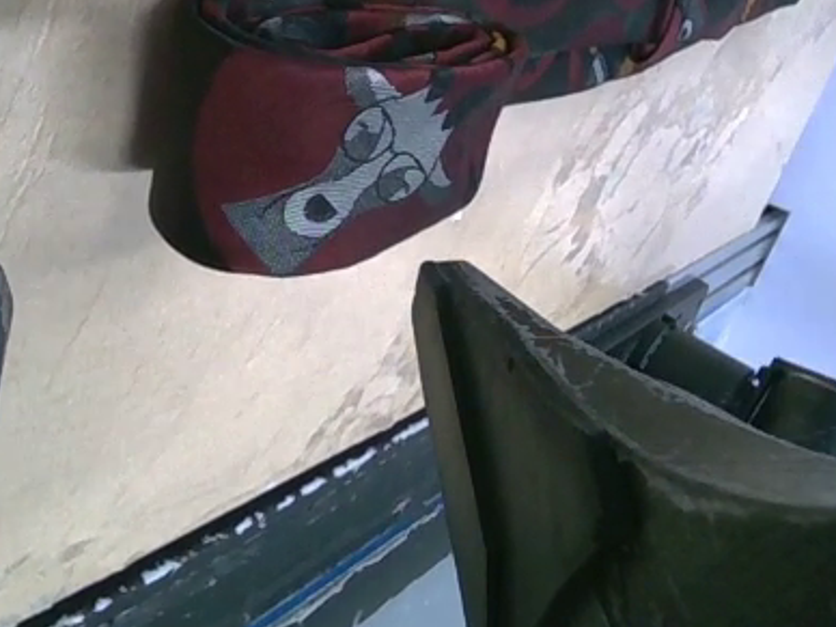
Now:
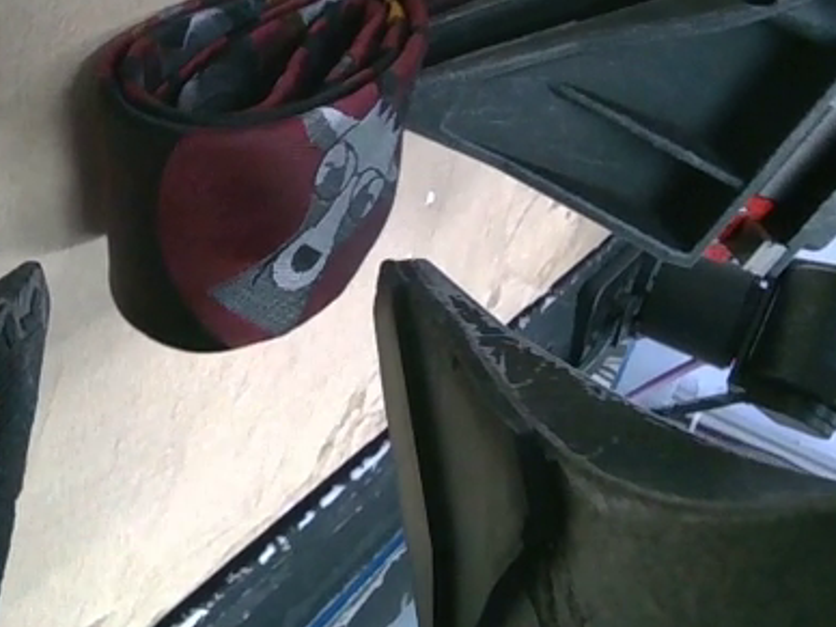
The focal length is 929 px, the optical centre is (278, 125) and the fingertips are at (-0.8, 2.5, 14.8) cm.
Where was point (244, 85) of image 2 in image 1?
[322, 41]
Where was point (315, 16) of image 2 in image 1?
[419, 23]
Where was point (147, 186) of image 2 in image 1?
[194, 95]
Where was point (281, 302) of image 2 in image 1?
[285, 243]
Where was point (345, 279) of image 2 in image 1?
[363, 253]
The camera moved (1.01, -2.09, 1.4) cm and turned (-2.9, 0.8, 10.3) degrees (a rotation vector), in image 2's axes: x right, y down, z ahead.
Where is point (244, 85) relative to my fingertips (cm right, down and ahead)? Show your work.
Same point in image 1: (322, 41)
Lens distortion: small
Corrected for the turn = (322, 41) rotated by (2.9, -0.8, -10.3) degrees = (289, -12)
Shift in y = -12 - 85 = -97 px
Pixels from centre = -12 - 125 = -137 px
Depth = (focal length × move down - pixels from centre × move ahead) / shift = (929 × (-2.09) - (-137) × 1.4) / (-97) = (-1941.61 - (-191.8)) / (-97) = -1749.81 / (-97) = 18.0 cm
Right of the camera = (x - centre x) × depth / focal length = (244 - 278) × 18.0 / 929 = -0.7 cm
Down from the camera = (y - centre y) × depth / focal length = (85 - 125) × 18.0 / 929 = -0.8 cm
From the fingertips = (right, down, depth) - fingertips = (-0.7, -0.8, 18.0) - (-0.8, 2.5, 14.8) = (0.1, -3.3, 3.2) cm
If I closed now, would that point be between the fingertips? no
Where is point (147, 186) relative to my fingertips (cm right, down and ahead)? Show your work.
Same point in image 1: (194, 95)
Lens distortion: small
Corrected for the turn = (194, 95) rotated by (2.9, -0.8, -10.3) degrees = (172, 65)
Shift in y = 65 - 186 = -121 px
Pixels from centre = 65 - 125 = -60 px
Depth = (focal length × move down - pixels from centre × move ahead) / shift = (929 × (-2.09) - (-60) × 1.4) / (-121) = (-1941.61 - (-84)) / (-121) = -1857.61 / (-121) = 15.4 cm
Right of the camera = (x - centre x) × depth / focal length = (147 - 278) × 15.4 / 929 = -2.2 cm
Down from the camera = (y - centre y) × depth / focal length = (186 - 125) × 15.4 / 929 = 1.0 cm
From the fingertips = (right, down, depth) - fingertips = (-2.2, 1.0, 15.4) - (-0.8, 2.5, 14.8) = (-1.4, -1.5, 0.6) cm
If I closed now, would that point be between the fingertips? maybe
